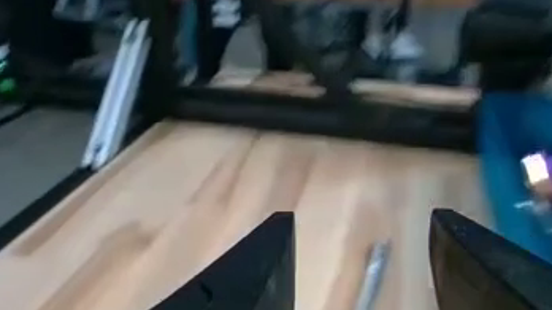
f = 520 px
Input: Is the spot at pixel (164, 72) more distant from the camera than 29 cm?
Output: yes
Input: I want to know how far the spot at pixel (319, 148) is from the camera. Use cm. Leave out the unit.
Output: 51.1
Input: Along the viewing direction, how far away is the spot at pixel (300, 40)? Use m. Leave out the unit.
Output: 0.505
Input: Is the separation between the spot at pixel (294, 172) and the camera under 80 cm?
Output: yes
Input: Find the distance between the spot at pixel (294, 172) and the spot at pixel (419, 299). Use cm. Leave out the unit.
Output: 18.3
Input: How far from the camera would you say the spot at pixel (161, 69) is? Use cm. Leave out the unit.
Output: 54.9
